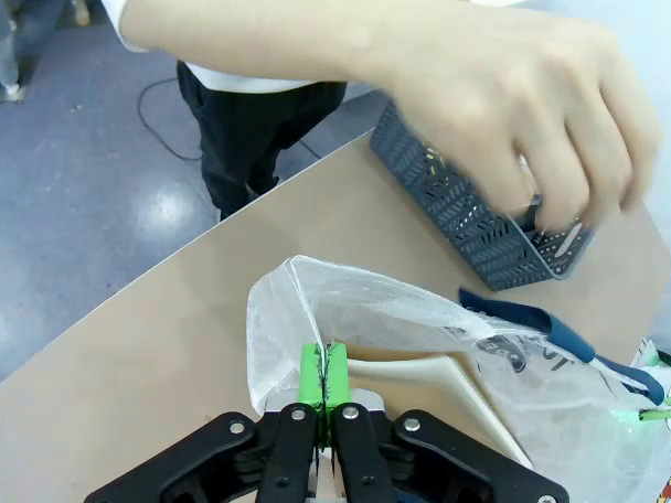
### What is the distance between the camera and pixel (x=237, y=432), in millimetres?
96

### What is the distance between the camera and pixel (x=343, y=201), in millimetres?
485

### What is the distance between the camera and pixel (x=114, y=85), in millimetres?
1357

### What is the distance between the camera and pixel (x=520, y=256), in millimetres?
422

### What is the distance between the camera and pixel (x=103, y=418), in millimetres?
350

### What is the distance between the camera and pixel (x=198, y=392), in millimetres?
386

